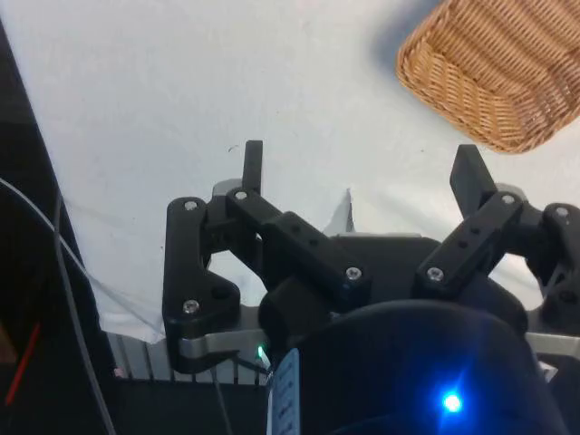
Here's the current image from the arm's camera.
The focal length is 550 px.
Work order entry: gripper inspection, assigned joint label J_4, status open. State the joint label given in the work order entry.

J_4

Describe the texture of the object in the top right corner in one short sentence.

It has a woven, wicker-like texture.

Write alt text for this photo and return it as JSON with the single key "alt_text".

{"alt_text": "A black robot gripper with a glowing blue light reaches over a white surface, with a tan woven basket at the top right."}

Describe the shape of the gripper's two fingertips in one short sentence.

The fingertips are narrow, flat and upright, like thin blades.

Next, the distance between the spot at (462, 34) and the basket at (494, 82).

Around 70 mm

